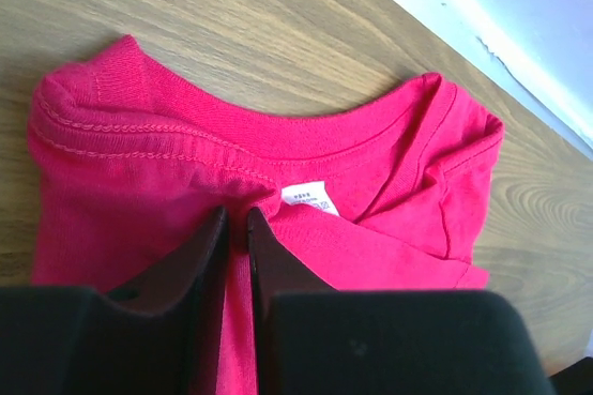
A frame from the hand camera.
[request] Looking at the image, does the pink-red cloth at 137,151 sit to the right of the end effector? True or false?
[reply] False
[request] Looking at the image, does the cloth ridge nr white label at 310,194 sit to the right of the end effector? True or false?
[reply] True
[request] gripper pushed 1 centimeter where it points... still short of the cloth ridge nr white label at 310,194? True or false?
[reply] True
